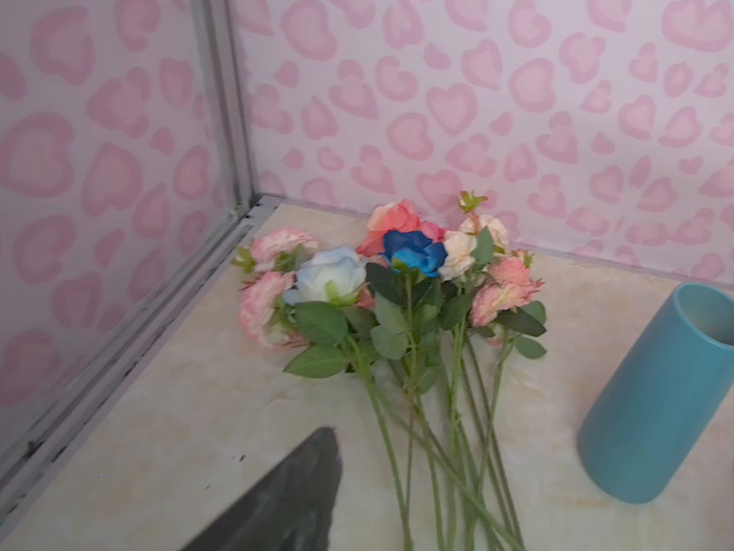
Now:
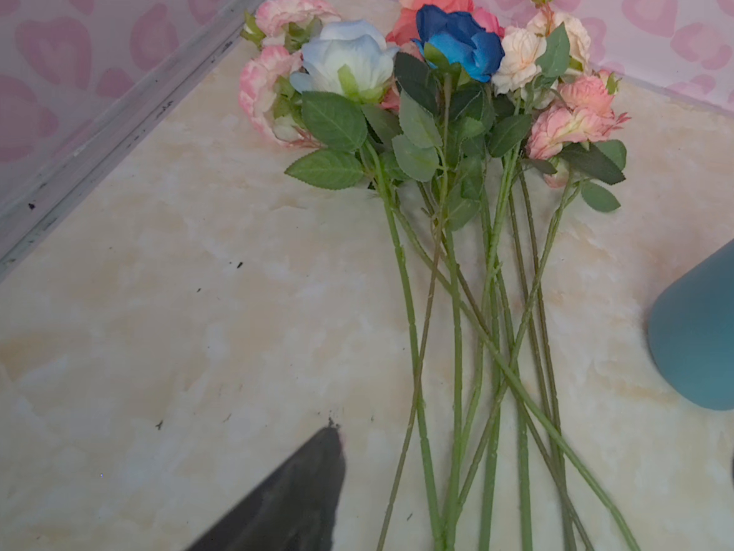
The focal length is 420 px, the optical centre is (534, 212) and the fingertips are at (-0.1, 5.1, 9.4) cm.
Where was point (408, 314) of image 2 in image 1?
[393, 472]
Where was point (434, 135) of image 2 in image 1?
[402, 322]
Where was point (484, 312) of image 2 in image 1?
[451, 458]
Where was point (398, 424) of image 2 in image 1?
out of view
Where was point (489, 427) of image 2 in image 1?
out of view
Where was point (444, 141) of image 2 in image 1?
[410, 325]
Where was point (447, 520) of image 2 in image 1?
out of view
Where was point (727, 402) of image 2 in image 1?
[646, 495]
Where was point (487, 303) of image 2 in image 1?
[453, 450]
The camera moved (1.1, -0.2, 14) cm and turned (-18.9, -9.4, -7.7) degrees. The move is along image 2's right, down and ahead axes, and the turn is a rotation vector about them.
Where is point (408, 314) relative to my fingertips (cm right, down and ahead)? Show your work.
In image 1: (393, 472)
Lens distortion: small
Without the rotation = (393, 472) rotated by (18.9, 9.4, 7.7) degrees = (459, 289)
Parallax in x = 459 − 408 = 51 px
Pixels from centre = 459 − 534 = -75 px
Depth = (focal length × move right − pixels from centre × move ahead) ÷ parallax = (420 × 1.1 − (-75) × 14) ÷ 51 = (462 − (-1050)) ÷ 51 = 1512 ÷ 51 = 29.6 cm
Right of the camera ≈ -8.9 cm
Down from the camera ≈ 6.7 cm
Offset = (right, down, depth) − fingertips = (-8.9, 6.7, 29.6) − (-0.1, 5.1, 9.4) = (-8.8, 1.6, 20.2) cm
Between the fingers? no
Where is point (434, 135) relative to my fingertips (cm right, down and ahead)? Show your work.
In image 1: (402, 322)
Lens distortion: small
Without the rotation = (402, 322) rotated by (18.9, 9.4, 7.7) degrees = (474, 167)
Parallax in x = 474 − 434 = 40 px
Pixels from centre = 474 − 534 = -60 px
Depth = (focal length × move right − pixels from centre × move ahead) ÷ parallax = (420 × 1.1 − (-60) × 14) ÷ 40 = (462 − (-840)) ÷ 40 = 1302 ÷ 40 = 32.5 cm
Right of the camera ≈ -7.7 cm
Down from the camera ≈ -5.6 cm
Offset = (right, down, depth) − fingertips = (-7.7, -5.6, 32.5) − (-0.1, 5.1, 9.4) = (-7.6, -10.7, 23.1) cm
Between the fingers? no
